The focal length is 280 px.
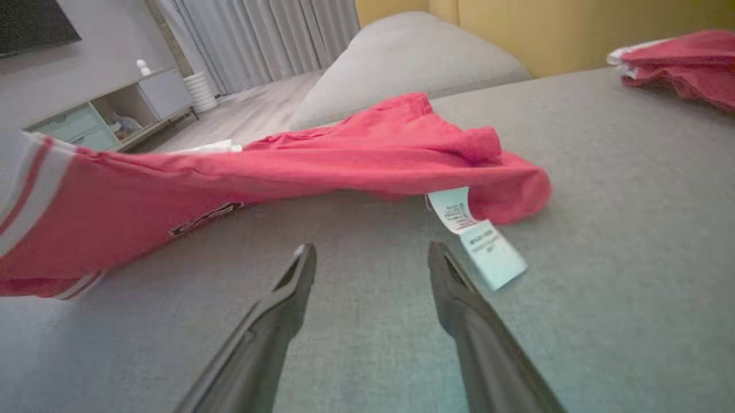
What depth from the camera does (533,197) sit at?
0.554 ft

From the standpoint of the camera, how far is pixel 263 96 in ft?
9.439

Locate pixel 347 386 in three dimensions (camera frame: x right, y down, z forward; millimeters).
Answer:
(-10, 76, 136)

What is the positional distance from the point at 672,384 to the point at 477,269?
0.291ft

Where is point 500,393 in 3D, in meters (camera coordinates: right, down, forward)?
(0.028, 0.034, 0.058)

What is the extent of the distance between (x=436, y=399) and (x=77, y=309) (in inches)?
11.36

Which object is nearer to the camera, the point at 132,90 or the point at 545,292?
the point at 545,292

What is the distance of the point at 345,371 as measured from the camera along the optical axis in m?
0.140

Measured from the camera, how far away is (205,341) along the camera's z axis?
0.172 meters

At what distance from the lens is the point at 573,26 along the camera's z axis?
475mm

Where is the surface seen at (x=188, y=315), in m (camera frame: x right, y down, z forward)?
(-0.121, 0.058, 0.188)

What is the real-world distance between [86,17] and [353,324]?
134.09 inches

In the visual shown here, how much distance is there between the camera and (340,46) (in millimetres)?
3241

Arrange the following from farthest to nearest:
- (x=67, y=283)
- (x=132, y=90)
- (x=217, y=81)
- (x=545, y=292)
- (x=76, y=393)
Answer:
(x=217, y=81) > (x=132, y=90) > (x=67, y=283) > (x=76, y=393) > (x=545, y=292)

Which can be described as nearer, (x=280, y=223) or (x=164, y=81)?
(x=280, y=223)

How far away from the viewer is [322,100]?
25.89 inches

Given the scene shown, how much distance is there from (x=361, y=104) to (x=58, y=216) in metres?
0.533

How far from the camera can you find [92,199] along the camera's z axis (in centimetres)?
17.7

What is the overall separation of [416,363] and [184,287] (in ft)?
0.576

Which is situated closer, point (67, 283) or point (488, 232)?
point (488, 232)

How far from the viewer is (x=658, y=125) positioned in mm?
213

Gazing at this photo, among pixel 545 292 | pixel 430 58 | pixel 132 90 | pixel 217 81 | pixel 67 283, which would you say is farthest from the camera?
pixel 217 81

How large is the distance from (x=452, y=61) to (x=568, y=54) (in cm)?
22.2
